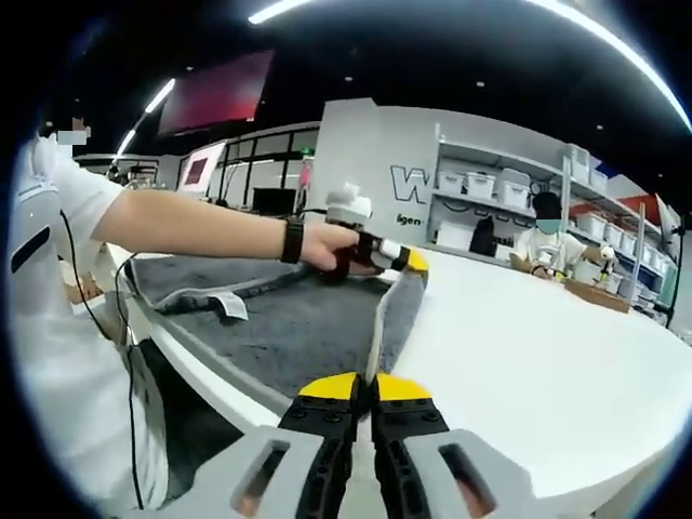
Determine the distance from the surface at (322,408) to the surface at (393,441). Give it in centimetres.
3.2 centimetres

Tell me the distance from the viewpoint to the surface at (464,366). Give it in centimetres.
17.8 centimetres

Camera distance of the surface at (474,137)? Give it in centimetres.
228.3 centimetres

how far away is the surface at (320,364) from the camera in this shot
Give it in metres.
0.158 metres

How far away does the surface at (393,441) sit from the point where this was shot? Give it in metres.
0.057 metres

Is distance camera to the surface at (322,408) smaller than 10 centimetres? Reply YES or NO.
YES

